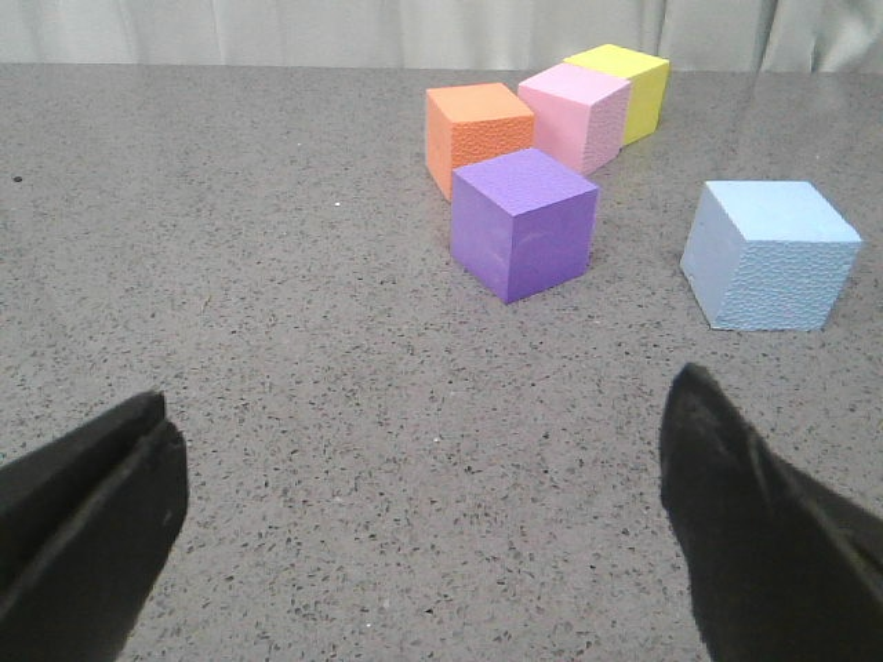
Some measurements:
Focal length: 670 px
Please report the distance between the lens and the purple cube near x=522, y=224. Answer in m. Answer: 0.356
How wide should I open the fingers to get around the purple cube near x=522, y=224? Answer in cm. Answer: 8.2
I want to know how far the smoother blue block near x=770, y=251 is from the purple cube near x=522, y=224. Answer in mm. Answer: 123
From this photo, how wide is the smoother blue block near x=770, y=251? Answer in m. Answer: 0.090
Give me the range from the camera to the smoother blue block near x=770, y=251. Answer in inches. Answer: 13.4
